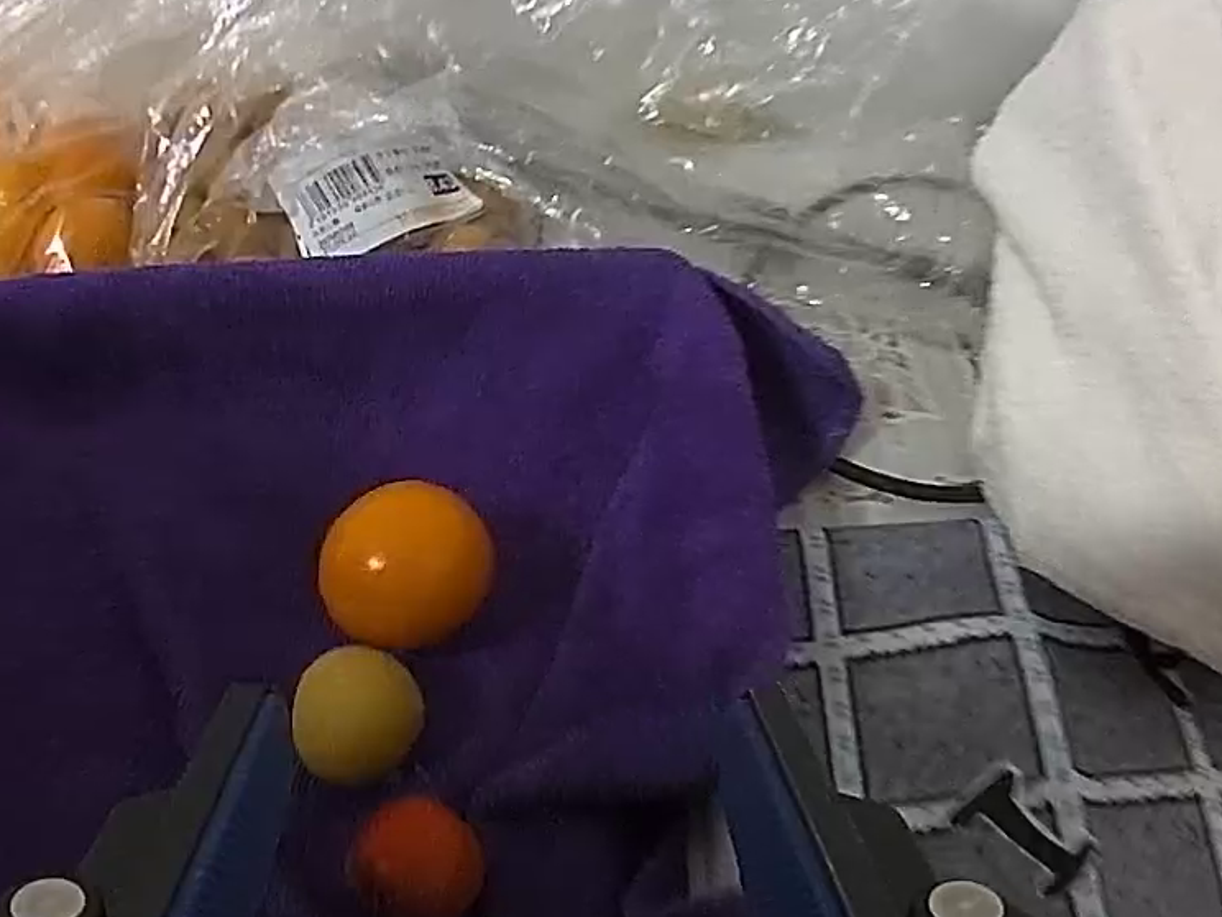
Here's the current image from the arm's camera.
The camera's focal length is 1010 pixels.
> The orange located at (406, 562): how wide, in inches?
Something like 1.4 in.
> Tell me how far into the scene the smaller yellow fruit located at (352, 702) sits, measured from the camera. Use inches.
Around 6.9 in.
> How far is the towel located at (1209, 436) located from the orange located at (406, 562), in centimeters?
Best guess: 15.9 cm.
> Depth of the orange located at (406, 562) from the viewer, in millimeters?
I'd estimate 188 mm.
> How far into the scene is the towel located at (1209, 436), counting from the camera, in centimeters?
It's roughly 16.1 cm from the lens.
